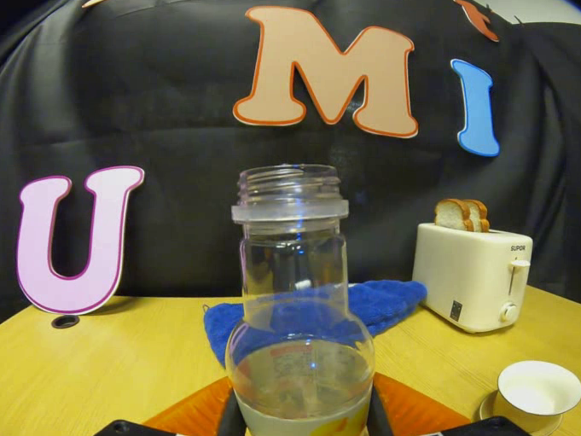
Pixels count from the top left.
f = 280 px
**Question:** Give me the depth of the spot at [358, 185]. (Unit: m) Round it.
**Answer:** Looking through the camera, the spot at [358, 185] is about 0.49 m away.

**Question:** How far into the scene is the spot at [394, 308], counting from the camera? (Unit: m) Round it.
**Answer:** The spot at [394, 308] is at a depth of 0.37 m.

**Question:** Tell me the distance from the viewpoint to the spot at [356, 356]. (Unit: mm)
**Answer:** Measured from the camera, the spot at [356, 356] is 83 mm away.

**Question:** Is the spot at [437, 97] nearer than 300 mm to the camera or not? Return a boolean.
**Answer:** false

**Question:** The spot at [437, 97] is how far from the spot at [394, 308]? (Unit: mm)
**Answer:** In the real scene, the spot at [394, 308] and the spot at [437, 97] are separated by 513 mm, point to point.

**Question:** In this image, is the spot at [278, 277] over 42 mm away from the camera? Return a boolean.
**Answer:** true

